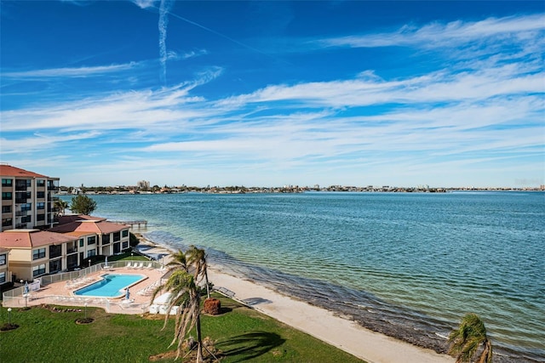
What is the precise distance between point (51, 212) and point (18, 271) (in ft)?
69.4

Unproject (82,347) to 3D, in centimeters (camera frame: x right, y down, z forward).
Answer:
(-1140, 995, 2125)

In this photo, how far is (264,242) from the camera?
213ft

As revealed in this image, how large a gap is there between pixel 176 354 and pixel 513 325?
26.0 metres

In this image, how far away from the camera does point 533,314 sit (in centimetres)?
3047

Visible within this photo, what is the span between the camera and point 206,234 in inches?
2997

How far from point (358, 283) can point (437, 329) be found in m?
12.4

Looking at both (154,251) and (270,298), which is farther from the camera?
(154,251)

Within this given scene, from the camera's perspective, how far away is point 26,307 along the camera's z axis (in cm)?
2741

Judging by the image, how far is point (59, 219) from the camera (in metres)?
56.4

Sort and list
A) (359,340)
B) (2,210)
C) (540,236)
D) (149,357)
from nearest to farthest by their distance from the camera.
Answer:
1. (149,357)
2. (359,340)
3. (2,210)
4. (540,236)

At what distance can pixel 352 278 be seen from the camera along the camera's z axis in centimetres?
4100

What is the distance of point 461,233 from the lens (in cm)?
7919

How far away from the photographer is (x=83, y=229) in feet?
153

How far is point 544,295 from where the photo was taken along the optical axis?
35.7 metres

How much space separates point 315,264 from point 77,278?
92.0ft

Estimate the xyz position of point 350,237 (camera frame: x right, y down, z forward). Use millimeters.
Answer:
(15584, 11241, 70938)

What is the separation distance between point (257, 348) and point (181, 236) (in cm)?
5446

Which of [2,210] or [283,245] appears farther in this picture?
[283,245]

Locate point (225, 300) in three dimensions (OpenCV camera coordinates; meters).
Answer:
(-4.10, 10.35, 30.78)

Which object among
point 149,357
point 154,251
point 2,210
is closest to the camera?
point 149,357

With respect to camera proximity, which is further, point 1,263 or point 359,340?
point 1,263

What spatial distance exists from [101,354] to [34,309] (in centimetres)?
1058
